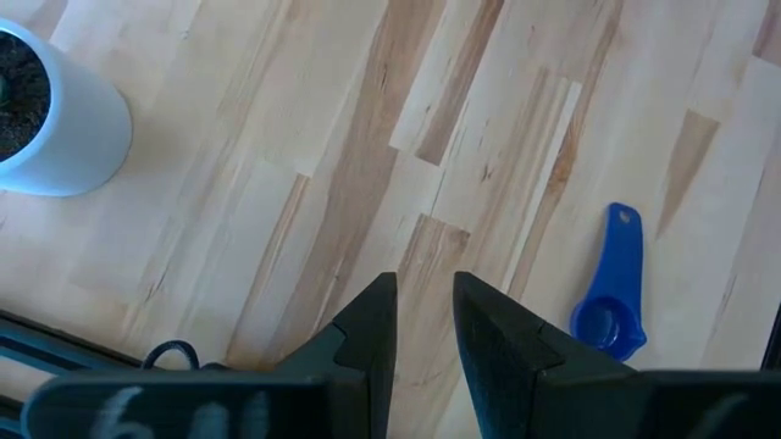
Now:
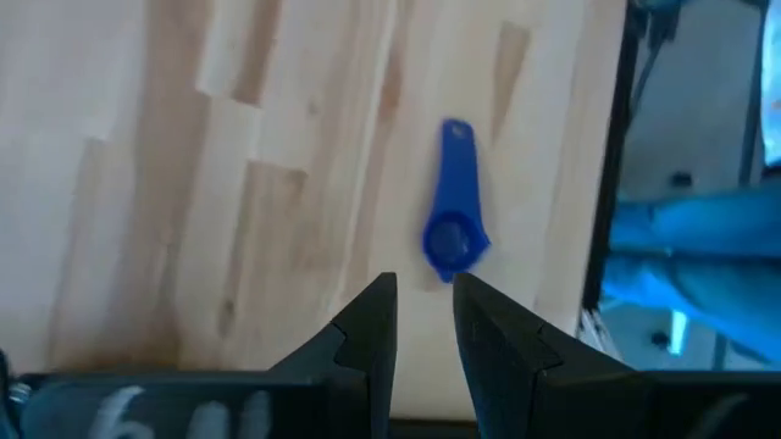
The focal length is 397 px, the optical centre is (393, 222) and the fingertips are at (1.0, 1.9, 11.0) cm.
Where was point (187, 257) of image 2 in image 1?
[349, 292]
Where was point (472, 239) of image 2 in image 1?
[624, 330]
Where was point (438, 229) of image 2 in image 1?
[590, 314]
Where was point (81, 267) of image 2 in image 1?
[266, 285]
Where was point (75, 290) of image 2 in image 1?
[257, 304]
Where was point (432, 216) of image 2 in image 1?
[588, 297]
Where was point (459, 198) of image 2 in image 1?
[618, 283]
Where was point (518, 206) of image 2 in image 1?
[677, 307]
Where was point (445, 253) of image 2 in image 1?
[593, 339]
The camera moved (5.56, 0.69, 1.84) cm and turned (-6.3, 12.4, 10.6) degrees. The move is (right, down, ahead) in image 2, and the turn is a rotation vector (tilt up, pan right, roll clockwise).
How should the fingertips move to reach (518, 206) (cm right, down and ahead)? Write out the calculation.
In image 1: (677, 307)
Lens distortion: too large to triangulate
Estimated depth ≈ 35.7 cm
Right of the camera = (x − centre x) × depth ÷ focal length = (518 − 393) × 35.7 ÷ 397 = 11.2 cm
Down from the camera = (y − centre y) × depth ÷ focal length = (206 − 222) × 35.7 ÷ 397 = -1.4 cm
Offset = (right, down, depth) − fingertips = (11.2, -1.4, 35.7) − (1.0, 1.9, 11.0) = (10.2, -3.3, 24.7) cm
Between the fingers? no
